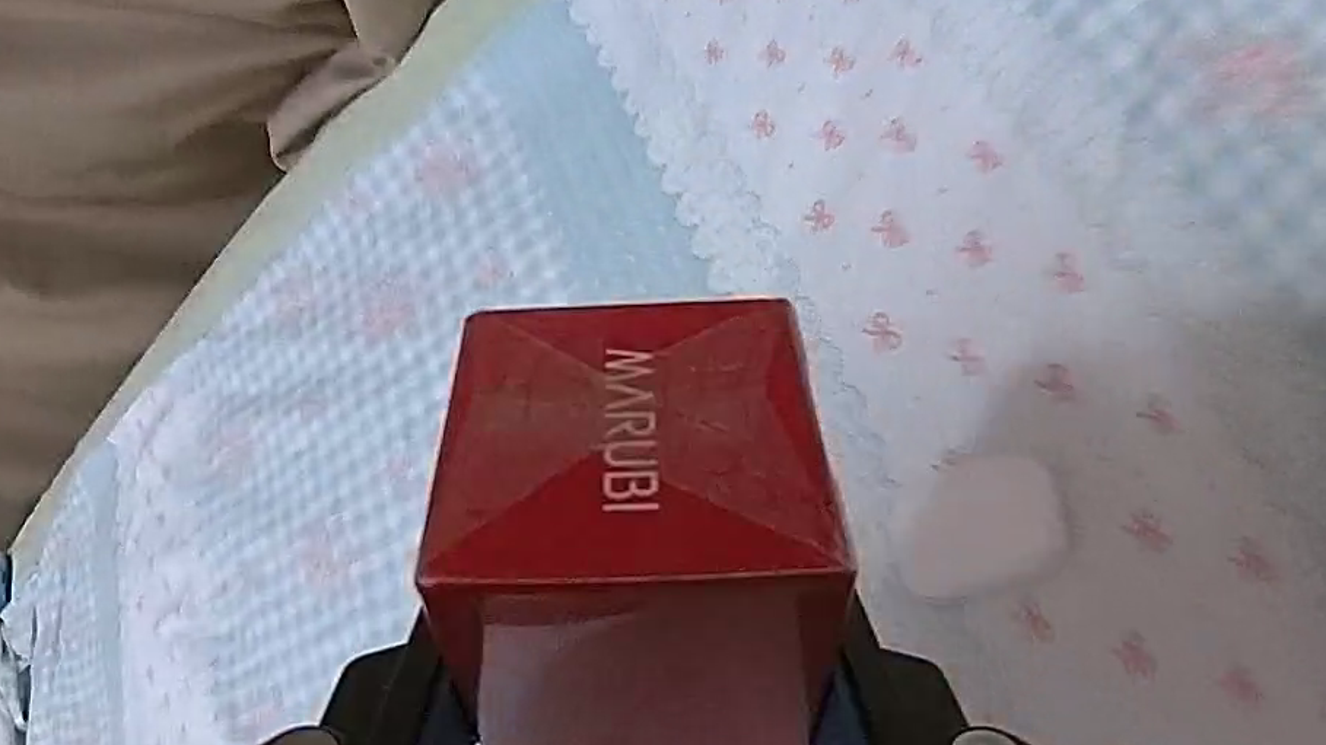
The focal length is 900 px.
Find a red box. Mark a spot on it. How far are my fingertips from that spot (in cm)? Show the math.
Where the fingertips would meet: at (645, 593), depth ≈ 12.9 cm
Red box: at (638, 559), depth ≈ 7.7 cm
Forward = object depth − fingertip depth = 7.7 − 12.9 = -5.2 cm
Right of the fingertips ≈ -0.1 cm
Down from the fingertips ≈ -1.8 cm
Straight-line distance = √(forward² + right² + down²) = √((-5.2)² + (-0.1)² + (-1.8)²) = 5.5 cm
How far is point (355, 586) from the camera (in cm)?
46.4
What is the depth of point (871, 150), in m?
0.356
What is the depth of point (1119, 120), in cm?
28.9
